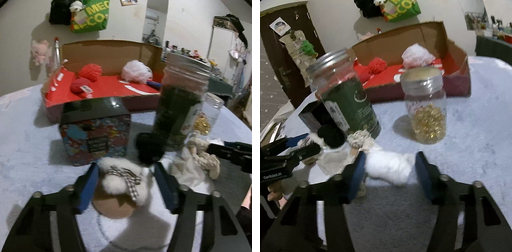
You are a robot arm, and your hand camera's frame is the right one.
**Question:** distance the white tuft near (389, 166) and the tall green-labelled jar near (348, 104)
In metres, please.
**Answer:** 0.079 m or so.

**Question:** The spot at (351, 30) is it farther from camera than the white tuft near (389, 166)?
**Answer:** yes

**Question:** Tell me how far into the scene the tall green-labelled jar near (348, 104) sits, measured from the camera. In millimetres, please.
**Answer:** The depth is 128 mm.

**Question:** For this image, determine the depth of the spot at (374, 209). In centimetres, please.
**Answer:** The depth is 9.4 cm.

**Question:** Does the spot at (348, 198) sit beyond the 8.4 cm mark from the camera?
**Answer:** no

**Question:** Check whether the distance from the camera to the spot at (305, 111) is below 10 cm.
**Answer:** no

